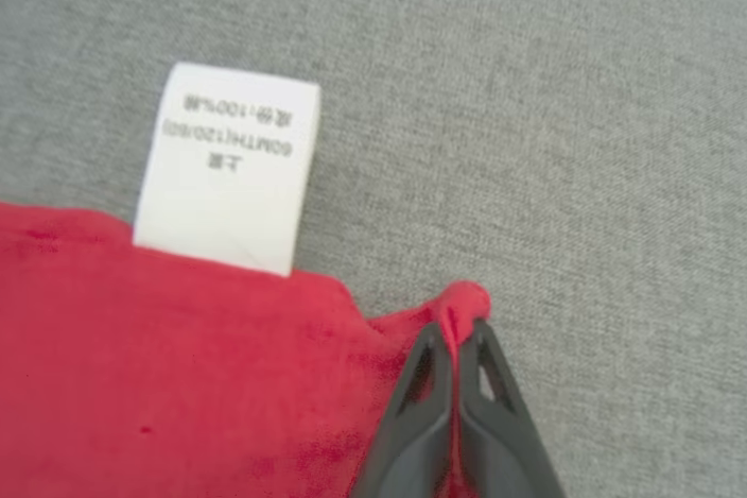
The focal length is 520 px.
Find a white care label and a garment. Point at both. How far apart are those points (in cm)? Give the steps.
White care label: at (238, 118), depth ≈ 8.6 cm
Garment: at (68, 410), depth ≈ 8.4 cm
Offset across the image ≈ 5.5 cm
Depth offset = 8.6 - 8.4 = 0.2 cm
Straight-line distance = √(offset across the image² + depth offset²) = √(5.5² + 0.2²) = 5.5 cm
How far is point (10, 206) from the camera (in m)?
0.092
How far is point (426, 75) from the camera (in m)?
0.131
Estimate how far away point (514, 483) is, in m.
0.067
